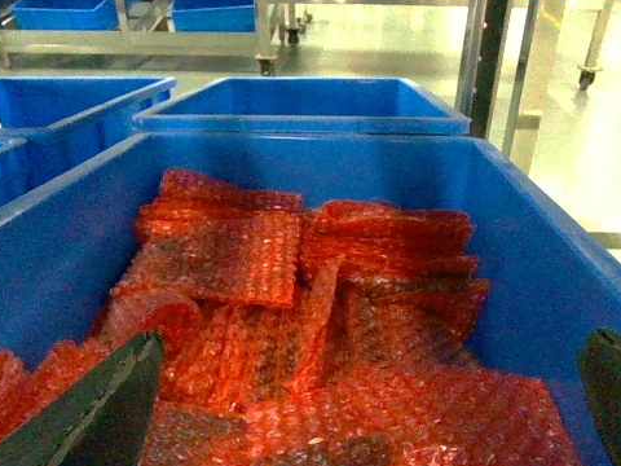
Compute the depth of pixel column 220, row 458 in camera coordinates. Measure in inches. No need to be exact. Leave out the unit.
9

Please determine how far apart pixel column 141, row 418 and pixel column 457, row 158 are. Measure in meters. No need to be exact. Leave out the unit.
0.47

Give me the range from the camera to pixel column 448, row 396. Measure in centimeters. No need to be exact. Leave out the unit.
25

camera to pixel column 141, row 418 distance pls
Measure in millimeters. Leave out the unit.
92

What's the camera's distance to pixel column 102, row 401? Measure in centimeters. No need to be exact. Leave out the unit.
8

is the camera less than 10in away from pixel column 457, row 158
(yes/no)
No.

